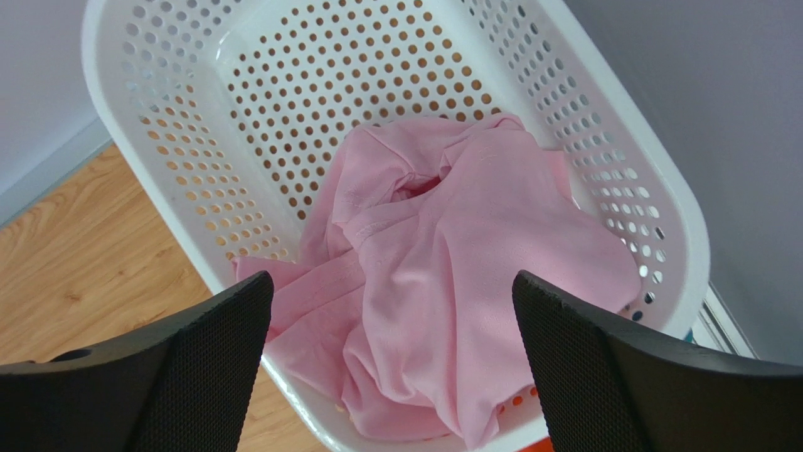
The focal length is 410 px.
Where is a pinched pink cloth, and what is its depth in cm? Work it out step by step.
Pixel: (444, 211)
Opposite edges: (315, 387), (556, 152)
Span in pixels = √((556 − 315)² + (387 − 152)²) = 337 px
True span ≈ 20.4 cm
Distance = focal length × true span ÷ span in pixels = 410 × 20.4 ÷ 337 = 24.8 cm
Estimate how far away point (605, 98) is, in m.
0.190
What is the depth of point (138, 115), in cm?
25.3
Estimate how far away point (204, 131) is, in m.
0.304
